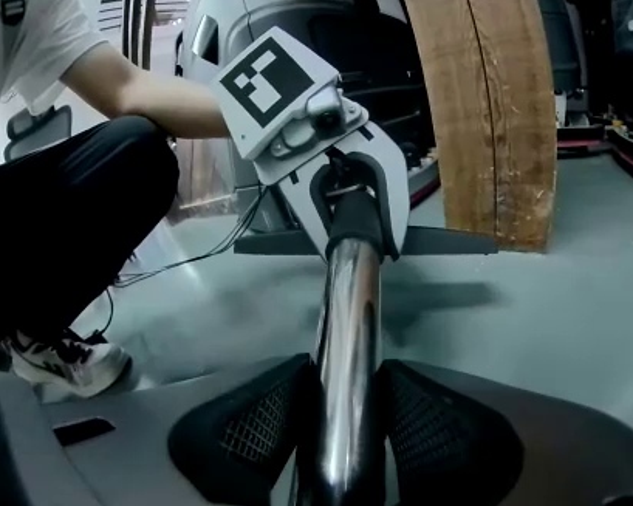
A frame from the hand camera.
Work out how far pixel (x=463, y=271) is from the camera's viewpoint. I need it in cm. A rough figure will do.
Depth: 29 cm.

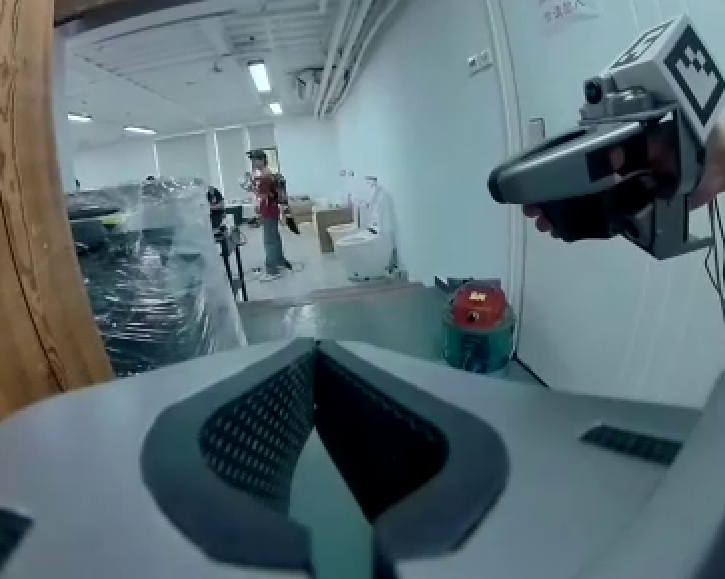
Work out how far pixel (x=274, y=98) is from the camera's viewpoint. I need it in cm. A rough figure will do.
Depth: 347 cm.

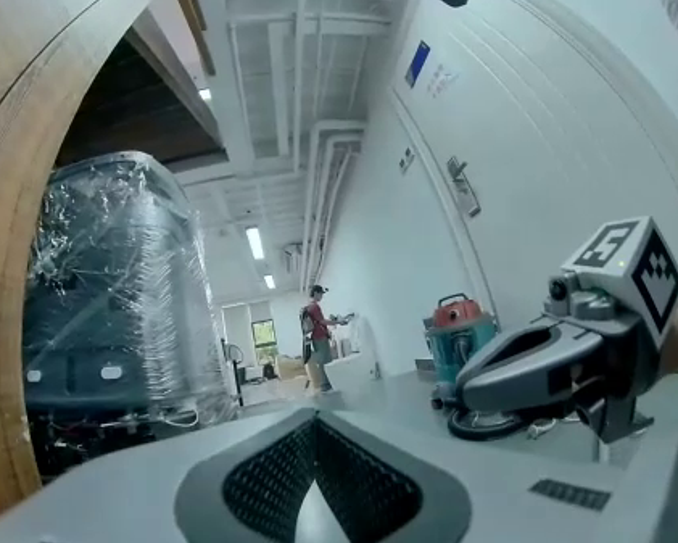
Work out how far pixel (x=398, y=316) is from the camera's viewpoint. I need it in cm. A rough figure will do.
Depth: 226 cm.

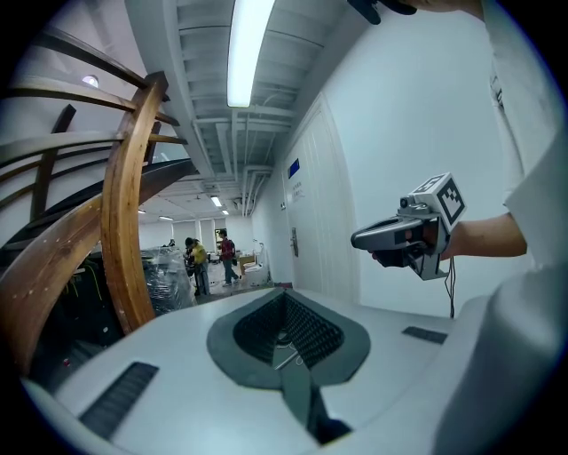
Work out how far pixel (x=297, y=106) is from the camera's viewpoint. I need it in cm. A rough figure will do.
Depth: 116 cm.

